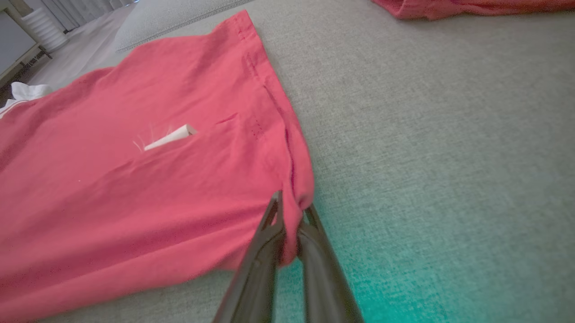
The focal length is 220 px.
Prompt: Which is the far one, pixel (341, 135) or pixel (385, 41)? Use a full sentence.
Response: Ranking pixel (341, 135) and pixel (385, 41) by depth, the farther comes out as pixel (385, 41).

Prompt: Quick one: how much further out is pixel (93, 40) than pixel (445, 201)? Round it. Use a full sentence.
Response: The distance from the camera to pixel (93, 40) minus the distance to pixel (445, 201) comes out to 199 centimetres.

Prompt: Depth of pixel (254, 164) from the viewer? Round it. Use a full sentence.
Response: The distance between the lens and pixel (254, 164) is 12 centimetres.

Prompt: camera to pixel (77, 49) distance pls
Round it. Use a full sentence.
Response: The estimated depth of pixel (77, 49) from the camera is 204 centimetres.

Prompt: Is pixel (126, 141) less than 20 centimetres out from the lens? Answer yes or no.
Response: Yes.

